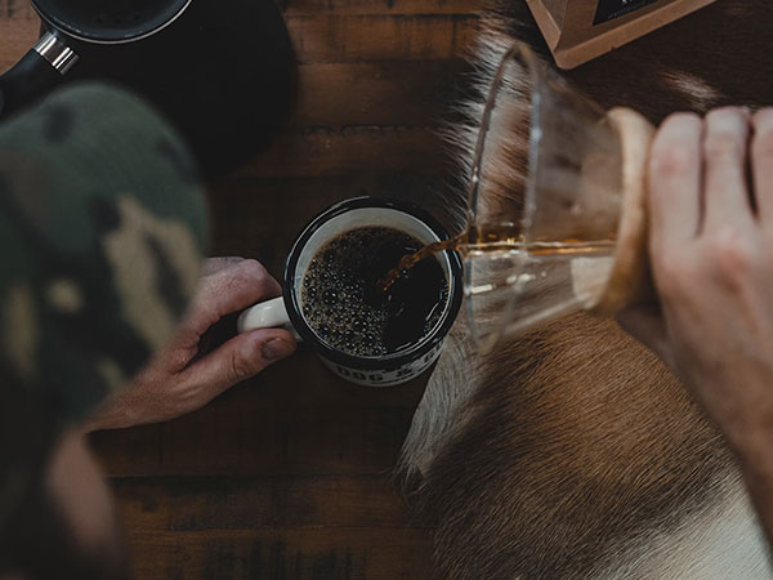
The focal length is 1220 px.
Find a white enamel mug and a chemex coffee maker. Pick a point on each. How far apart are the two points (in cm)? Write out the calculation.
White enamel mug: pixel (305, 254), depth ≈ 61.5 cm
Chemex coffee maker: pixel (553, 206), depth ≈ 47.5 cm
Gap across the image ≈ 10.6 cm
Depth gap = 61.5 - 47.5 = 14.0 cm
Total distance = sqrt(gap across the image^2 + depth gap^2) = sqrt(10.6^2 + 14.0^2) = 17.6 cm
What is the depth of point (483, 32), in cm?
70.3
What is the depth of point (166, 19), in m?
0.567
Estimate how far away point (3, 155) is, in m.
0.372
